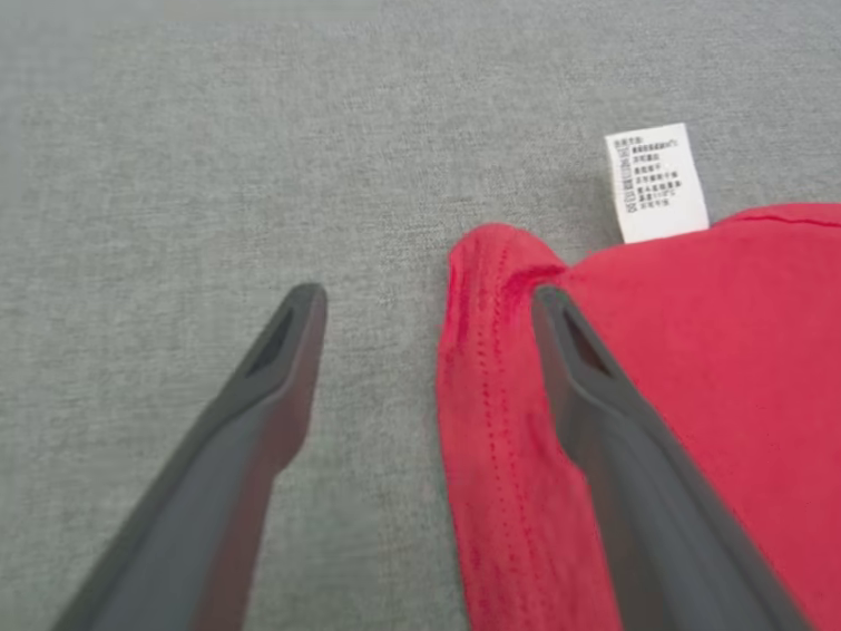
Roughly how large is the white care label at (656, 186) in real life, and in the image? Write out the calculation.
Real span ≈ 3.1 cm
Edge pixels: (645, 130), (666, 236)
Span in pixels = √((666 − 645)² + (236 − 130)²) = 108 px
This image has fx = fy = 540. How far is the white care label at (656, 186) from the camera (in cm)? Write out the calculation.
Depth = focal length × real span ÷ span in pixels = 540 × 3.1 ÷ 108 = 15.5 cm
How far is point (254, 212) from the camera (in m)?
0.165
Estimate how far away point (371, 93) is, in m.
0.195
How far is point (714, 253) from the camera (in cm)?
16.4
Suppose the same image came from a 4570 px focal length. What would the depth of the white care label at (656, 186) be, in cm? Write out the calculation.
Depth = focal length × real span ÷ span in pixels = 4570 × 3.1 ÷ 108 = 131.2 cm
